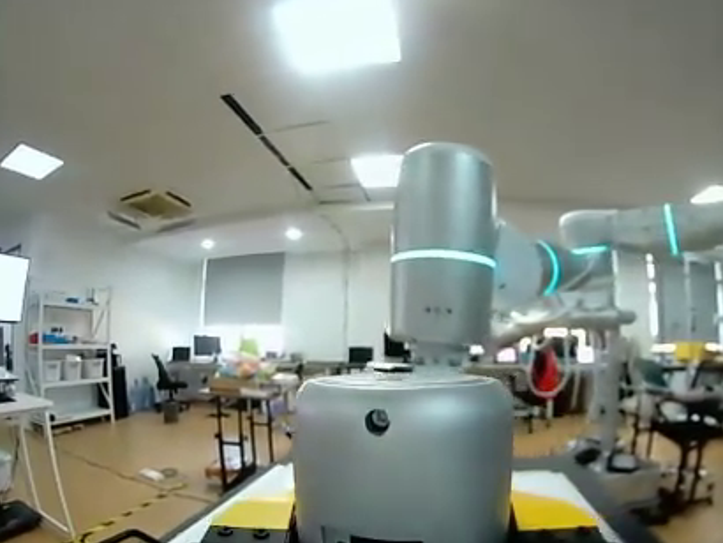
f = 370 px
How far does the camera sit from the spot at pixel (658, 97)? Use a full sentence. Answer: The range from the camera to the spot at pixel (658, 97) is 173 centimeters.
How far is the spot at pixel (228, 342) beyond the spot at pixel (212, 48) as seen from the camera? Use a full sentence. Answer: The camera's distance to the spot at pixel (228, 342) is greater than its distance to the spot at pixel (212, 48) by 368 centimeters.
Quick one: the spot at pixel (198, 94) or the spot at pixel (531, 369), which is farther out from the camera? Use a full sentence. Answer: Of the spot at pixel (531, 369) and the spot at pixel (198, 94), the one farther from the camera is the spot at pixel (531, 369).
Depth reading at the spot at pixel (223, 55)? Use a full sentence. Answer: The z-distance from the camera to the spot at pixel (223, 55) is 182 centimeters.
Please tell me the depth of the spot at pixel (568, 101) as seen from the camera. Use a full sentence. Answer: The camera sees the spot at pixel (568, 101) at a depth of 210 centimeters.
Q: distance between the spot at pixel (531, 369) and the spot at pixel (223, 55)? Use a full sentence. Answer: A straight line from the spot at pixel (531, 369) to the spot at pixel (223, 55) would be 419 centimeters long.
So how far is the spot at pixel (658, 97) from the spot at pixel (212, 48)? Use a full sentence. Answer: The straight-line distance between the spot at pixel (658, 97) and the spot at pixel (212, 48) is 278 centimeters.
